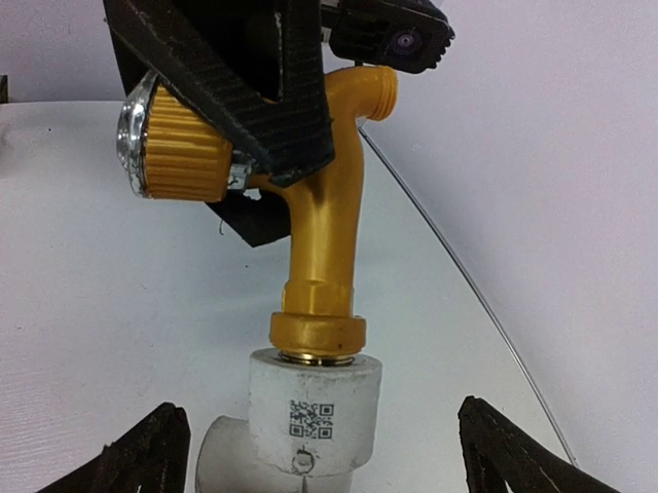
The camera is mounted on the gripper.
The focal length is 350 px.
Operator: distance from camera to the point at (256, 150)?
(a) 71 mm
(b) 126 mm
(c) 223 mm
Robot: a
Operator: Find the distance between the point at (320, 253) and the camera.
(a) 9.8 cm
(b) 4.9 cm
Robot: a
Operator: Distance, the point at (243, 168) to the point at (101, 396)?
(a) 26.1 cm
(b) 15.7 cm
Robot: a
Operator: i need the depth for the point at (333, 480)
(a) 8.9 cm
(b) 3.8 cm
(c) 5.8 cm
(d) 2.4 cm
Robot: a
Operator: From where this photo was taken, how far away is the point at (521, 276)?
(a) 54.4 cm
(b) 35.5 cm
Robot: a
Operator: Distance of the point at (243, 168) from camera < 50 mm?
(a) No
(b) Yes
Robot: a
